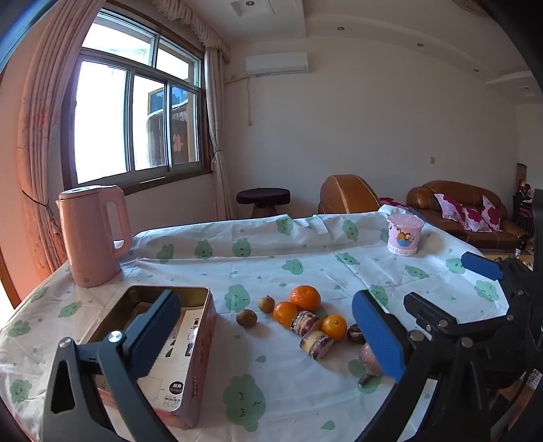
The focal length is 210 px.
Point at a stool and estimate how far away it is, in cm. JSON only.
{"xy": [264, 198], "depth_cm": 209.7}
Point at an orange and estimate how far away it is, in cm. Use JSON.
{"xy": [306, 296], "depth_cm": 28.5}
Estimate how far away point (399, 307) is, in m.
0.270
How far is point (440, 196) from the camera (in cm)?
173.0
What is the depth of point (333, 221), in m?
0.531
